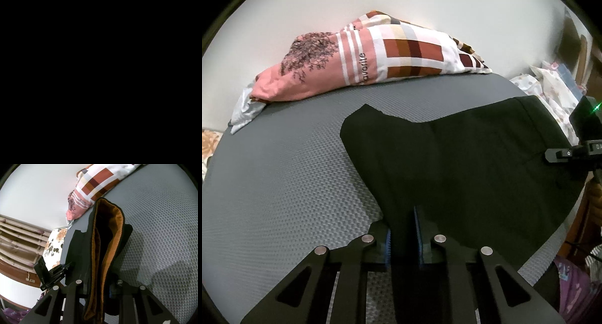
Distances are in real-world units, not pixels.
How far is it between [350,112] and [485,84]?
0.42m

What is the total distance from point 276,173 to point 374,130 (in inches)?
6.43

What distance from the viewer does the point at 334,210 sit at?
15.5 cm

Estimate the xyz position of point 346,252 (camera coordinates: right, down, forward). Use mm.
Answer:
(-28, 42, 65)

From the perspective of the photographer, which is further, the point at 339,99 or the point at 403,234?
the point at 339,99

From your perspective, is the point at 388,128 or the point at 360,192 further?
the point at 388,128

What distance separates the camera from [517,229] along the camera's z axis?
126mm

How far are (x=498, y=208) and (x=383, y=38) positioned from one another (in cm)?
37.9

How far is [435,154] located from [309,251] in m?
0.18

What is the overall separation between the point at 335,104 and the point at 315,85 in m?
0.08

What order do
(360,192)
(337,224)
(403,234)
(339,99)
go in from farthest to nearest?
1. (339,99)
2. (360,192)
3. (337,224)
4. (403,234)

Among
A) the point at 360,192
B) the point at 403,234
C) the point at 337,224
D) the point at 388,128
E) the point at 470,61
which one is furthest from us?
the point at 470,61

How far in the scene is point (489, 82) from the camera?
412 millimetres

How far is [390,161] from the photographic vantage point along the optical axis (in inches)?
6.35

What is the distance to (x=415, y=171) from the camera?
0.524ft

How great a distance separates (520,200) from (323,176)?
247 mm

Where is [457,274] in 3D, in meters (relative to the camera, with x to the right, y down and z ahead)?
(0.023, 0.045, 0.050)

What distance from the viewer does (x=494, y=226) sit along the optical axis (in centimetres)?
13.1

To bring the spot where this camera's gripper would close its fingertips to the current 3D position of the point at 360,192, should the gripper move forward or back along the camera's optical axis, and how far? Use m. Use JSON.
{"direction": "forward", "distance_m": 0.039}

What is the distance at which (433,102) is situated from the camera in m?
0.28

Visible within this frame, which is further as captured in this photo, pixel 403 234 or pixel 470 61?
pixel 470 61

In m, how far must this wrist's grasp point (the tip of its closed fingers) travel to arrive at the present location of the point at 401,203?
0.009

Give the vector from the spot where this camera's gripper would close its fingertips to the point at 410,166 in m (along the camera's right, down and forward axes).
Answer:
(0.008, -0.037, 0.031)

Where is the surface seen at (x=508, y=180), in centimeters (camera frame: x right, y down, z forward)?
(13.1, 1.6, 15.6)

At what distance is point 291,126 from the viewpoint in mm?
229

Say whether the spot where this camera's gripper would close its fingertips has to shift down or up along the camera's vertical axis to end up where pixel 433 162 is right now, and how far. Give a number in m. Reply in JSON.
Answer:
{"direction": "up", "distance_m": 0.041}

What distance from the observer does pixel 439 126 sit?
0.644ft
